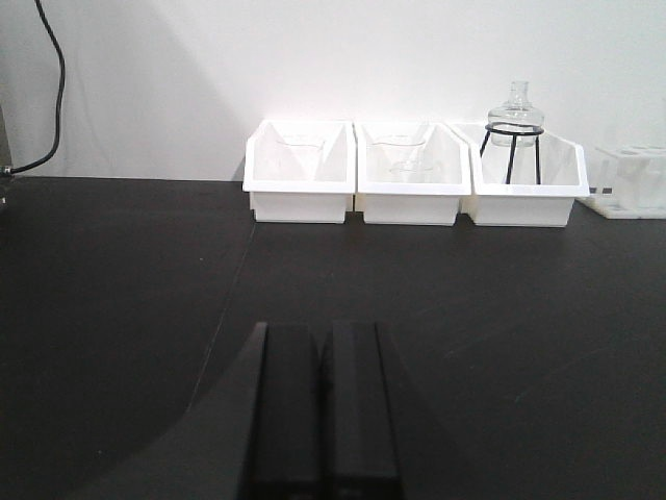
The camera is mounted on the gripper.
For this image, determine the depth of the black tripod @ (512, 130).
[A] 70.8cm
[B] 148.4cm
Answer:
A
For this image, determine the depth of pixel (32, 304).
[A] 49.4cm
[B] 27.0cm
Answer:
A
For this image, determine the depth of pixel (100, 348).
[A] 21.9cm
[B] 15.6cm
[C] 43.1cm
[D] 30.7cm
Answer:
C
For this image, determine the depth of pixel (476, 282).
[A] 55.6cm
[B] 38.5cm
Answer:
A
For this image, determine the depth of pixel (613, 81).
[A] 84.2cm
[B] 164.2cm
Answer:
A
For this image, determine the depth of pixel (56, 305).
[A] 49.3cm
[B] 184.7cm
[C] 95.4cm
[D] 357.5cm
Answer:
A
